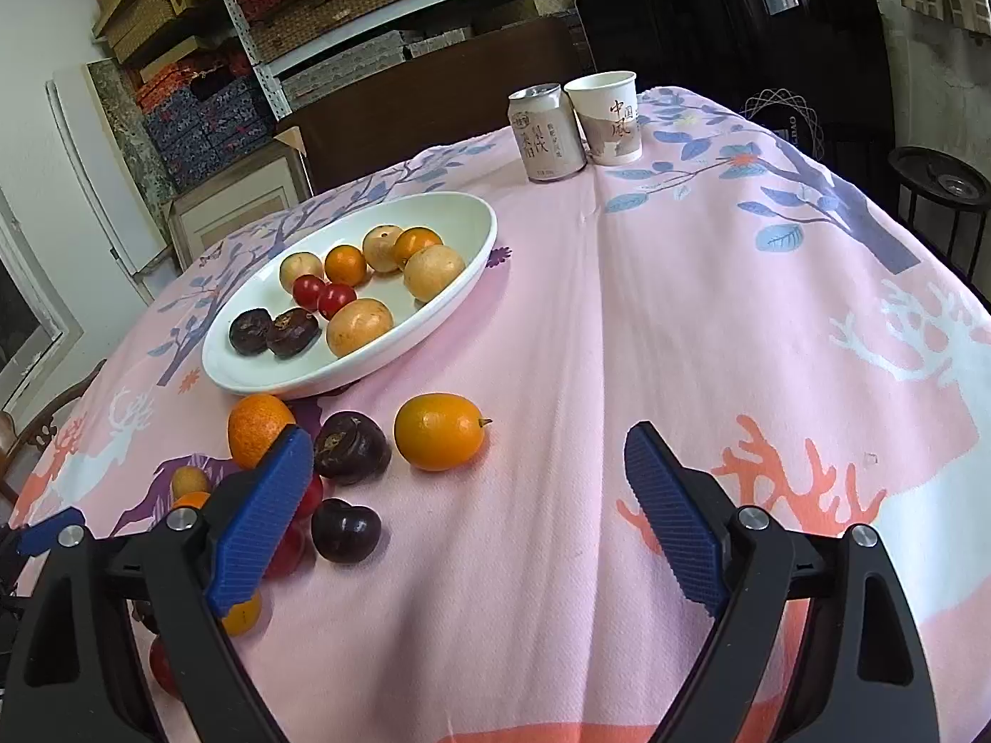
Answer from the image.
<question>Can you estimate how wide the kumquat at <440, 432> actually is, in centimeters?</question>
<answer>Roughly 4.1cm.</answer>
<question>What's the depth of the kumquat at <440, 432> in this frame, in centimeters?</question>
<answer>It's roughly 18.3cm from the lens.</answer>
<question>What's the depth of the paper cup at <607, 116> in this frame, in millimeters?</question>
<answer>366mm from the camera.</answer>
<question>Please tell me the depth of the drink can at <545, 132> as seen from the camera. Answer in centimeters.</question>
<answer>That's 38.9cm.</answer>
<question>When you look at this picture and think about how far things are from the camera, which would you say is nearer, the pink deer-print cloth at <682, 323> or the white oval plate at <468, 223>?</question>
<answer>The pink deer-print cloth sits closer.</answer>
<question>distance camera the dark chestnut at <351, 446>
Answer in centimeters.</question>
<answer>Roughly 19.8cm.</answer>
